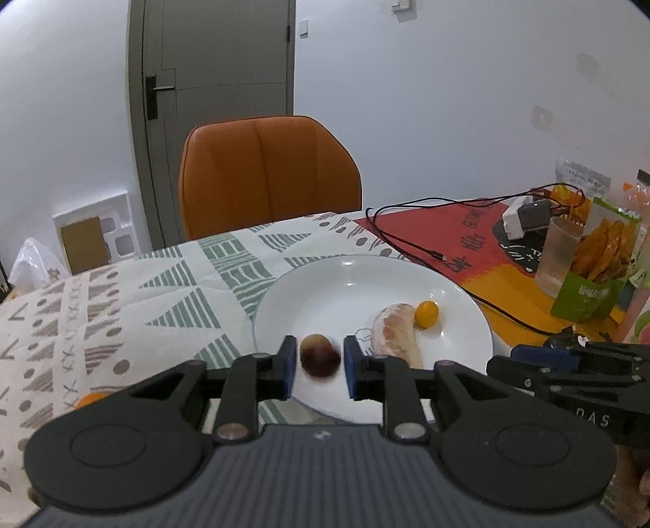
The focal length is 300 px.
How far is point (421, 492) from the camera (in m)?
0.041
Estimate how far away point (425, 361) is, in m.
0.245
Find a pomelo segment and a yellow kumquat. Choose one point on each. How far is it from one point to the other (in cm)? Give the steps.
Pomelo segment: pixel (396, 333), depth ≈ 24.9 cm
Yellow kumquat: pixel (427, 314), depth ≈ 27.2 cm
Gap in the image plane ≈ 3.8 cm
Depth gap = 27.2 - 24.9 = 2.3 cm
Straight-line distance = √(gap in the image plane² + depth gap²) = √(3.8² + 2.3²) = 4.4 cm
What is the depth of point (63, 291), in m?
0.306
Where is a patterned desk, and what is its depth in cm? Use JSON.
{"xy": [121, 284], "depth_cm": 32.6}
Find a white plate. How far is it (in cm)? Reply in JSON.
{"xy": [325, 284], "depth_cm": 30.8}
